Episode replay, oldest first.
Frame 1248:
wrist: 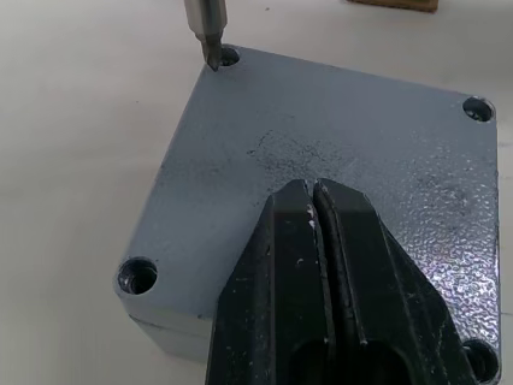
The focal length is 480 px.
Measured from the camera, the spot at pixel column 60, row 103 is 0.173 m away.
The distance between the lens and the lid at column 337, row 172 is 0.108 m.
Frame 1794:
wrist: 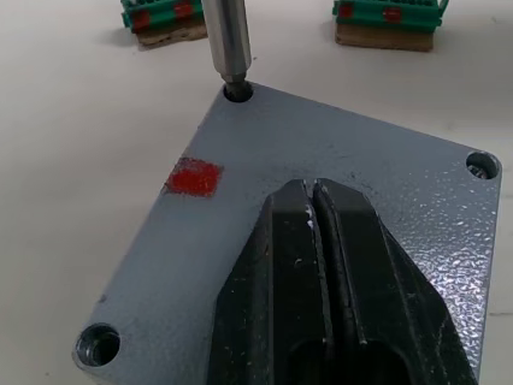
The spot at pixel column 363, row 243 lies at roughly 0.078 m from the camera.
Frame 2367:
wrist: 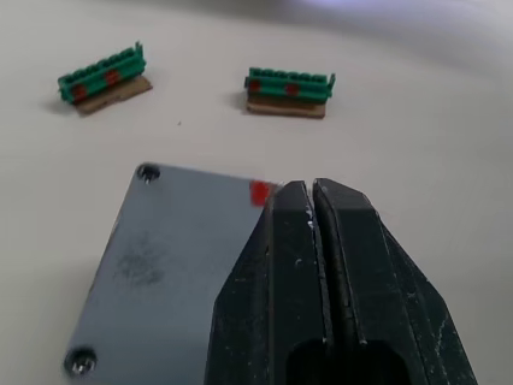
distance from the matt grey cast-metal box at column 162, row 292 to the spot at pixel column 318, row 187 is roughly 0.062 m
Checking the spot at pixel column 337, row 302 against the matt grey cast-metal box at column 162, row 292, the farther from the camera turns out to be the matt grey cast-metal box at column 162, row 292.
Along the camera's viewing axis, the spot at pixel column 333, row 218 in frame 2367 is 0.074 m out.
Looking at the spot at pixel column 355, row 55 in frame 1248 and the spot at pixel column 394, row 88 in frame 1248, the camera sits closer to the spot at pixel column 394, row 88 in frame 1248.
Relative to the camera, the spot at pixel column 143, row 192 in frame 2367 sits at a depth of 0.146 m.
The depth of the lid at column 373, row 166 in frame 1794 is 0.107 m.
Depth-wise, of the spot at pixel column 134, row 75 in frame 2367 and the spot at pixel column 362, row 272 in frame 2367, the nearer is the spot at pixel column 362, row 272 in frame 2367.
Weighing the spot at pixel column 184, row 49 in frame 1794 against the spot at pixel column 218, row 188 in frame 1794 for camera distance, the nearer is the spot at pixel column 218, row 188 in frame 1794.
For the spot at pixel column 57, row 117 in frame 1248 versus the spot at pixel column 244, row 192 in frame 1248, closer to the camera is the spot at pixel column 244, row 192 in frame 1248.
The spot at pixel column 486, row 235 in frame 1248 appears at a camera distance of 0.103 m.
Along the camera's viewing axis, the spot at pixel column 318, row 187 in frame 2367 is 0.084 m out.
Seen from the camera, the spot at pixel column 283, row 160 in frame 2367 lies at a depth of 0.229 m.
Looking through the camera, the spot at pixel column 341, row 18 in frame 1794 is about 0.196 m away.
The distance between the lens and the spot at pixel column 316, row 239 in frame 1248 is 0.078 m.
